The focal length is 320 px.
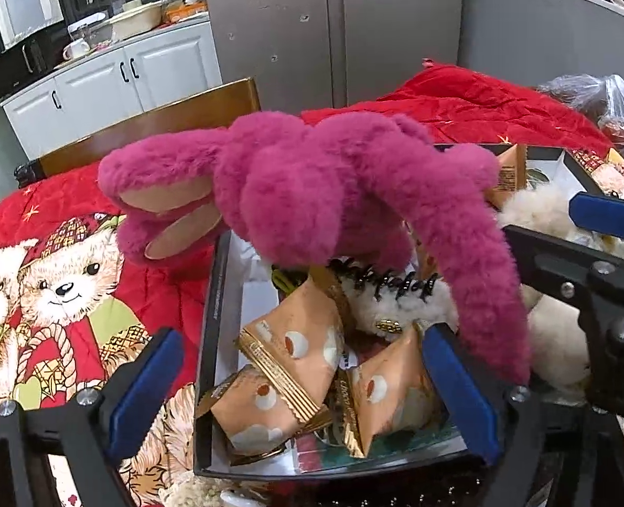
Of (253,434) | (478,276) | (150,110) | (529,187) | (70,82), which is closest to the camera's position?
(478,276)

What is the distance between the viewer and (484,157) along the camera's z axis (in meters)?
0.179

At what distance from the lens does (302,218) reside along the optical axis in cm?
7.8

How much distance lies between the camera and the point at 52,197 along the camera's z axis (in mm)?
296

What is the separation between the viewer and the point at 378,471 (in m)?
0.101

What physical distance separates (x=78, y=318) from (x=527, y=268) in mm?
272

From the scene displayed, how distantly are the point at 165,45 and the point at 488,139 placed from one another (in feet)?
4.700

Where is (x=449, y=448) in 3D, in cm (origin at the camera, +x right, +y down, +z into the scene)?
(6.8, 9.7, 12.7)

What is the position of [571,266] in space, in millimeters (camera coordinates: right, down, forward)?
(79, 5, 74)

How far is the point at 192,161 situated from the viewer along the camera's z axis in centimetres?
12.7

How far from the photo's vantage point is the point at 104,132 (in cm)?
41.9

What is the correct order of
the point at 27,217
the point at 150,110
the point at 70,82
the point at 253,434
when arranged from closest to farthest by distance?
the point at 253,434, the point at 27,217, the point at 150,110, the point at 70,82

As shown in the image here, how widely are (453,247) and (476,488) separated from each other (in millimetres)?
102

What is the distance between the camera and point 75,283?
0.214 m

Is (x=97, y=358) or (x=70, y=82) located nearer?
(x=97, y=358)

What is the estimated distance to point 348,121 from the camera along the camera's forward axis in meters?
0.116

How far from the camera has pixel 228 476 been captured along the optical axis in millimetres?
103

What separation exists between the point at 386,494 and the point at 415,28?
1238 mm

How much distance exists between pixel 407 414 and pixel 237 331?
10.7cm

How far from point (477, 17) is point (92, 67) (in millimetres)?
1688

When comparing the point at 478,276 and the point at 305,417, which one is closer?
the point at 478,276

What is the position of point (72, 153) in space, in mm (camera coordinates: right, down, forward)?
(-396, -160, 406)

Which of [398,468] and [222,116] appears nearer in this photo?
[398,468]
